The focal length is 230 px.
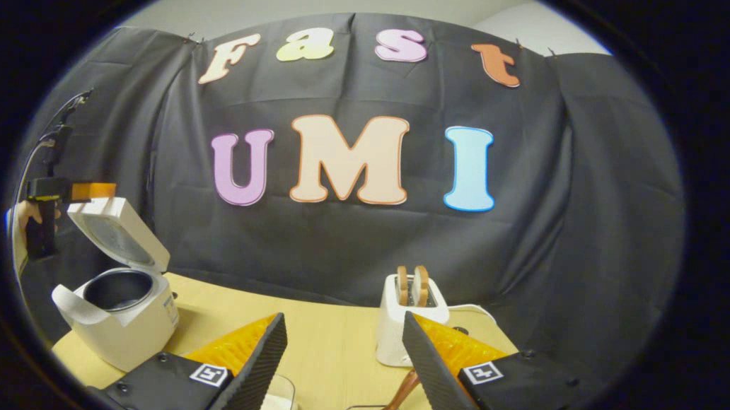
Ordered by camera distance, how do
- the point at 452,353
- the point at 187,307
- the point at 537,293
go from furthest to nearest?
the point at 537,293
the point at 187,307
the point at 452,353

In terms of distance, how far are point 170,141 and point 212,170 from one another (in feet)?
1.139

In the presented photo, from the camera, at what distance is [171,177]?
671 millimetres

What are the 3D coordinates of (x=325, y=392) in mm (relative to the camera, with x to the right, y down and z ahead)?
(-62, 364, 255)

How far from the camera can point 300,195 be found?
657mm

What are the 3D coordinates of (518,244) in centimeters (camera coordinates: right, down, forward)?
(49.1, 12.8, 58.7)

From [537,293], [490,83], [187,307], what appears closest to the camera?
[187,307]

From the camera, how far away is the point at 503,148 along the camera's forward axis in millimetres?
620

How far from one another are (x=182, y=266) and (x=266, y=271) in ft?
1.367

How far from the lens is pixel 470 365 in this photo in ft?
0.228

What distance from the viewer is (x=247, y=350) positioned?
78 mm

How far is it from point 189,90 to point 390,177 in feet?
3.226

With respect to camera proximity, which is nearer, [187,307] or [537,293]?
[187,307]

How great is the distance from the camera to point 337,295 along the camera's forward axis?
68.4 centimetres

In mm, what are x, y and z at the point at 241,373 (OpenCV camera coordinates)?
(-50, 78, 57)

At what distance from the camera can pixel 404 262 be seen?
64.9cm

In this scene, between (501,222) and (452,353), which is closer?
(452,353)

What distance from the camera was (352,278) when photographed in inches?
26.58

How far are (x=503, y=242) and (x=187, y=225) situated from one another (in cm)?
111.6

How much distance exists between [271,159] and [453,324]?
0.763 metres

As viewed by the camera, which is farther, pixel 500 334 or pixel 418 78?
pixel 418 78

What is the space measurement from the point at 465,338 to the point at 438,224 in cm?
56.1

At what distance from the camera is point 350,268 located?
2.208 feet
